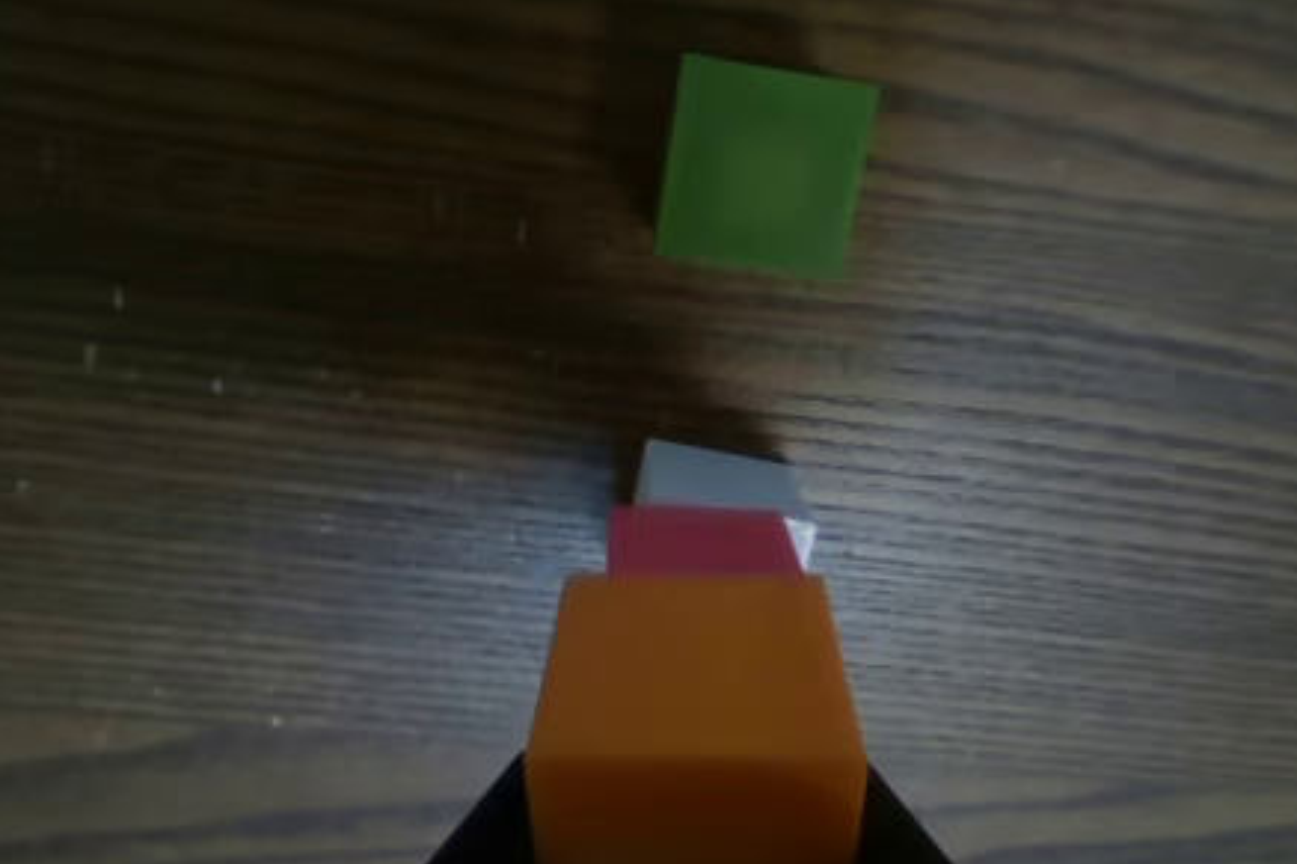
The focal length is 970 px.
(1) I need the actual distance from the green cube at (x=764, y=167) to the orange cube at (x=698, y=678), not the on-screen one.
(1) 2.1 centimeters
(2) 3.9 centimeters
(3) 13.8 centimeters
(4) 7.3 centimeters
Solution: 4
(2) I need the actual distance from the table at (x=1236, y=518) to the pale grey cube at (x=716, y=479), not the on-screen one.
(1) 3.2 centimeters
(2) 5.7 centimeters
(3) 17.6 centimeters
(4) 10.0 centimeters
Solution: 4
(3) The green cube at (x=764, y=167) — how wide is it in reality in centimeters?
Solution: 2.6 centimeters
